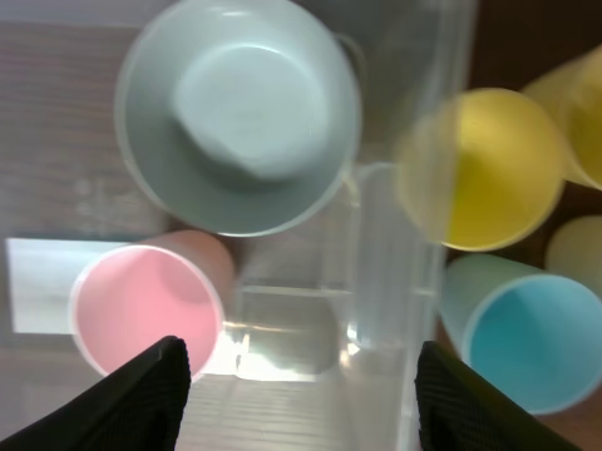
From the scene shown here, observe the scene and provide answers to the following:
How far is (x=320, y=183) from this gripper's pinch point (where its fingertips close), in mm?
139

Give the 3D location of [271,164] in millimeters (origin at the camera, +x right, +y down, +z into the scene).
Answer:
(-19, -38, 255)

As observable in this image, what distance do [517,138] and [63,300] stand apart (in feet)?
1.016

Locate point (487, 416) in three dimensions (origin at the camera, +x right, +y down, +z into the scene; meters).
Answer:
(0.028, 0.029, 0.061)

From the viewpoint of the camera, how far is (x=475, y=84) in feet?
0.873

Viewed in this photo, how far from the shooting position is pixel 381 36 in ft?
0.855

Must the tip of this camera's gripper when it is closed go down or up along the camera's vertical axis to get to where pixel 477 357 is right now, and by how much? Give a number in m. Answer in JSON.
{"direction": "down", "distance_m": 0.047}

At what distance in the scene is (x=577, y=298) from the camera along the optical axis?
0.735 ft

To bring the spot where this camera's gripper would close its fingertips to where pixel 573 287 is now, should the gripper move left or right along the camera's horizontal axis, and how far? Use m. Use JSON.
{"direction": "right", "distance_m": 0.144}

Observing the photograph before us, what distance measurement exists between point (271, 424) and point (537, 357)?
19.3cm

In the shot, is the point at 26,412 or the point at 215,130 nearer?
the point at 215,130

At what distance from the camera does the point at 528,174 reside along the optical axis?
0.203 metres

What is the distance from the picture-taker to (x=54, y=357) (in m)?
0.301

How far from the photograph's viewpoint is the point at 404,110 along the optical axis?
27.0 centimetres

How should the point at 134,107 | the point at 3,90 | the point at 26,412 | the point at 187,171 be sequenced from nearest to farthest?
the point at 134,107
the point at 187,171
the point at 3,90
the point at 26,412

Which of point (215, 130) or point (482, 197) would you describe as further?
point (215, 130)

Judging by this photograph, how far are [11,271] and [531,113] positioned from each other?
13.42 inches

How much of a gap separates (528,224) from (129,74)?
0.208 metres

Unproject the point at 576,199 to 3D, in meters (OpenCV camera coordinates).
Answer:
(0.190, -0.018, 0.280)

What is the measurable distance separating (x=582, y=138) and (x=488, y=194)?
1.99 inches

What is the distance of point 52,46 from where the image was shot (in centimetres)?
25.7

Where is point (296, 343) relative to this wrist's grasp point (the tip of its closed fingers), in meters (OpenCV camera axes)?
(-0.002, 0.053, 0.205)

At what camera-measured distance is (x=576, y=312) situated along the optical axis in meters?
0.232

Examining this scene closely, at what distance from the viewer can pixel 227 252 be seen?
0.929ft

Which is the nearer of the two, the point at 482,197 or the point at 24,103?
the point at 482,197

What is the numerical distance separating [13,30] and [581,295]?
373 millimetres

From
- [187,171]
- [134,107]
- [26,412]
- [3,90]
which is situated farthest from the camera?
[26,412]
